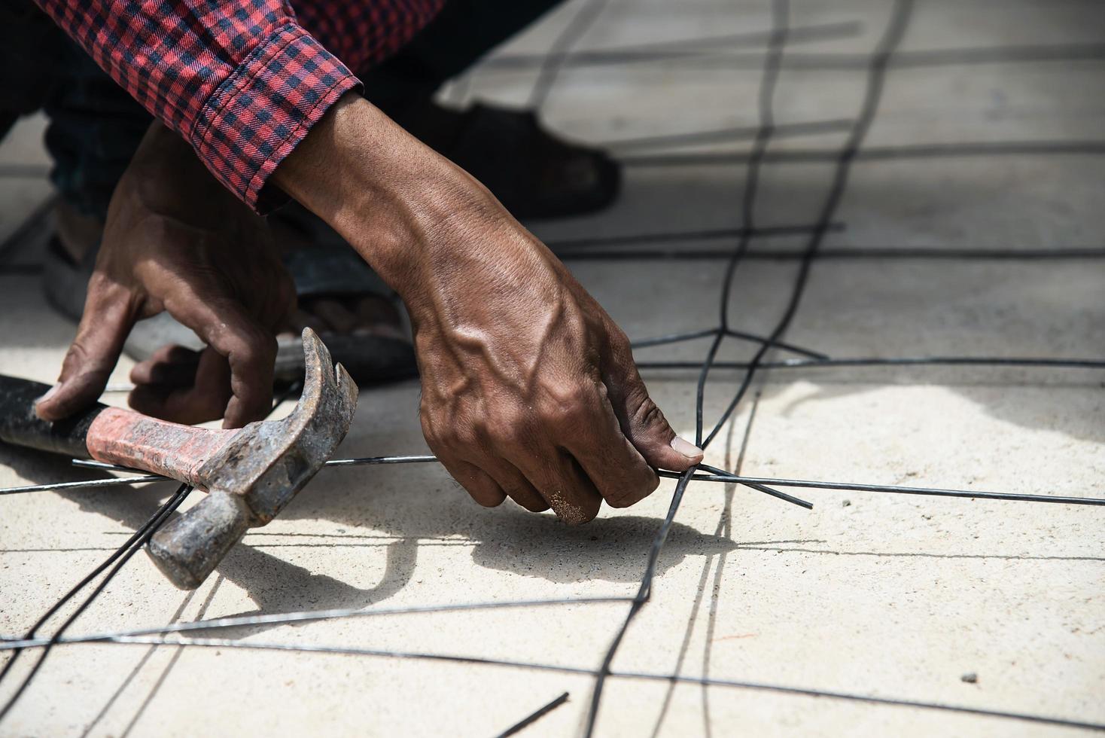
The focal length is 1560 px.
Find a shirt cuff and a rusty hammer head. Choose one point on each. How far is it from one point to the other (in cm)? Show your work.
Shirt cuff: at (267, 111), depth ≈ 80.7 cm
Rusty hammer head: at (257, 472), depth ≈ 74.9 cm
Difference in the image plane ≈ 18.3 cm
Depth difference = 80.7 - 74.9 = 5.8 cm
Straight-line distance = √(difference in the image plane² + depth difference²) = √(18.3² + 5.8²) = 19.2 cm
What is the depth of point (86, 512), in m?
0.900
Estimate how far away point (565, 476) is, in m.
0.792
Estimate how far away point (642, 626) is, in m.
0.774
